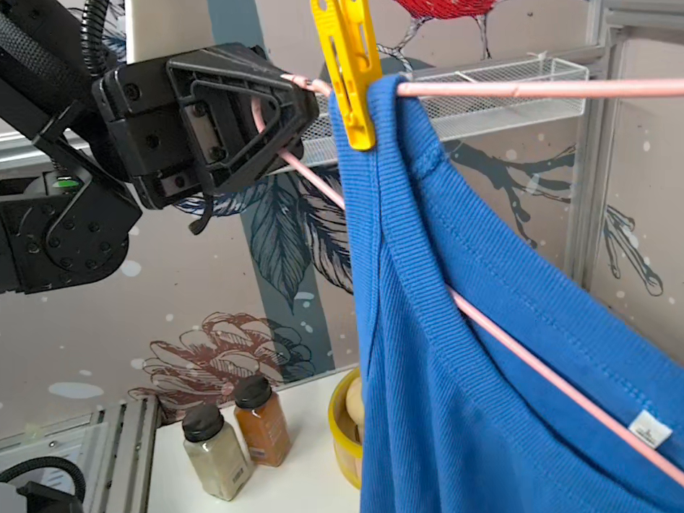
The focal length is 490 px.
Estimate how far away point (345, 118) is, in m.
0.203
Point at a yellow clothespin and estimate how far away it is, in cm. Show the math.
Location: (343, 14)
Edge pixels: (327, 71), (378, 59)
Size in pixels = sqrt((378 - 327)^2 + (71 - 59)^2) = 52 px
Actual size: about 2.0 cm
Distance from the camera = focal length * actual size / size in pixels = 490 * 2.0 / 52 = 18.8 cm
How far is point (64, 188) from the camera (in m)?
0.309
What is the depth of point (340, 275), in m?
0.752
